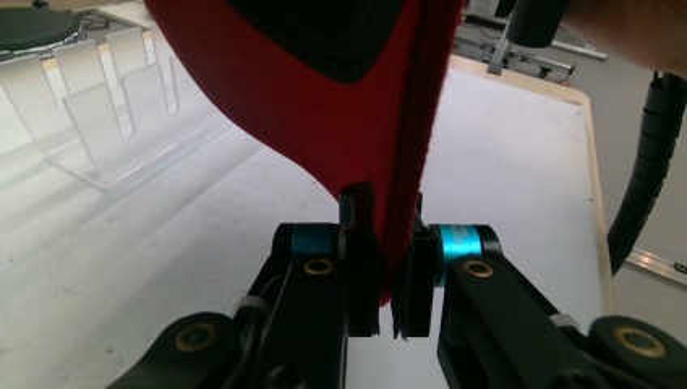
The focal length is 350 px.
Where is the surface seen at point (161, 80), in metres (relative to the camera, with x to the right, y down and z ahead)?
(-0.128, -0.080, 0.246)

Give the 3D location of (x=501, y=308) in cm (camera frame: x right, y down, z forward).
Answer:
(2.7, 2.0, 6.1)

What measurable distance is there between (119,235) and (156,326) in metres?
0.070

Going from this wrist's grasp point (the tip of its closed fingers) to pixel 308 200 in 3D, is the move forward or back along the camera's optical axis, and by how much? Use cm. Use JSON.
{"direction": "forward", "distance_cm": 14.0}

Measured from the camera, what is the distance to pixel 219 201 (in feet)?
0.798

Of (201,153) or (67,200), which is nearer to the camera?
(67,200)

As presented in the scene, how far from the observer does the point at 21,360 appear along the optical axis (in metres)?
0.157

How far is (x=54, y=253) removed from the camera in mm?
198

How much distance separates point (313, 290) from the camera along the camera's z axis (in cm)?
6.5

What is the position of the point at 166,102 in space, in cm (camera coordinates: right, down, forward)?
(-13.1, -6.7, 25.7)

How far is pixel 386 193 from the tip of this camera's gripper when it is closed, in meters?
0.040

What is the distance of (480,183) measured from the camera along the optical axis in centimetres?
29.2

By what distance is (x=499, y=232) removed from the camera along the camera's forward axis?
252 millimetres

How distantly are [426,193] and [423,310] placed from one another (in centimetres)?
19.8

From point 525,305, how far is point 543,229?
0.754 ft

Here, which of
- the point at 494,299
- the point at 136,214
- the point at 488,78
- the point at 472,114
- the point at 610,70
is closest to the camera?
the point at 494,299

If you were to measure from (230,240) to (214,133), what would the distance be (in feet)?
0.399

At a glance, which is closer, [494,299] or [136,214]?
[494,299]

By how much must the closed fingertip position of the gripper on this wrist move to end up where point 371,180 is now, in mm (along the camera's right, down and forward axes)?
(-2, -11, -24)

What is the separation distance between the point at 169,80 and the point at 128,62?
0.194 feet

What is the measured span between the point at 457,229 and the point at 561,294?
17.8 cm

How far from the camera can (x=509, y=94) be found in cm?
43.3

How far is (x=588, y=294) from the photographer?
0.723 feet

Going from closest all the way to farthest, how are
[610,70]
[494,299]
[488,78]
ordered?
[494,299] < [488,78] < [610,70]

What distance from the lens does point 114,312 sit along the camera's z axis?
0.582 ft

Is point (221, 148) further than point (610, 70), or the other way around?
point (610, 70)

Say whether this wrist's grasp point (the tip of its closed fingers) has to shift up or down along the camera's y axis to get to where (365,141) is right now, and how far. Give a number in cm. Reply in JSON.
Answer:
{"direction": "up", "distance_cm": 2.0}
